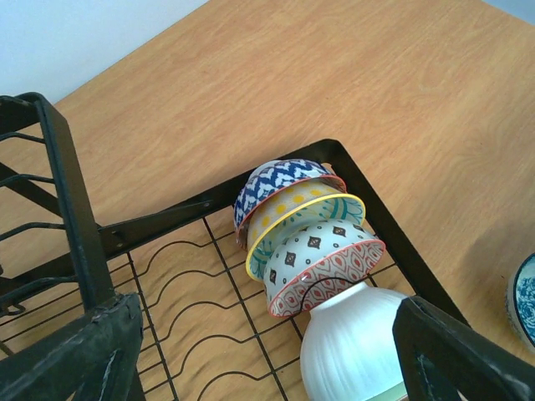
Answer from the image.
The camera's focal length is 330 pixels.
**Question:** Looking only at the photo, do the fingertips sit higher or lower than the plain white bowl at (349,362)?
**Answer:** higher

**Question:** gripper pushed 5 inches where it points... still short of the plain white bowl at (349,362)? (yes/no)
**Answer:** no

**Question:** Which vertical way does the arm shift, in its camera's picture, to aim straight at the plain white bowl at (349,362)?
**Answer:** down

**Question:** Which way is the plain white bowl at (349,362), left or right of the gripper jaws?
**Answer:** right

